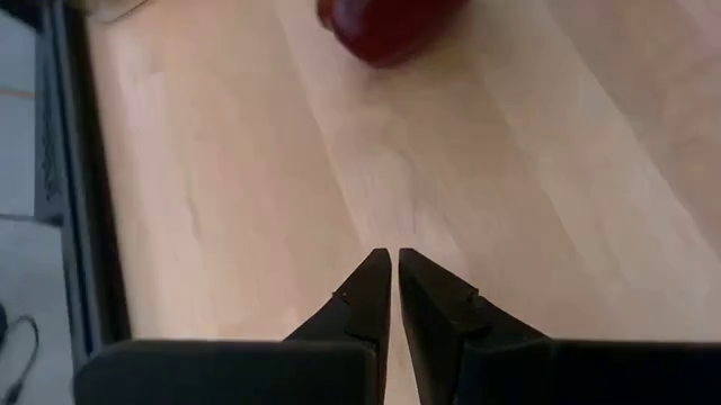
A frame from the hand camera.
- TCP vertical move in camera frame for the dark red pepper @ 384,28: up
- axial distance tip to the dark red pepper @ 384,28: 10 cm
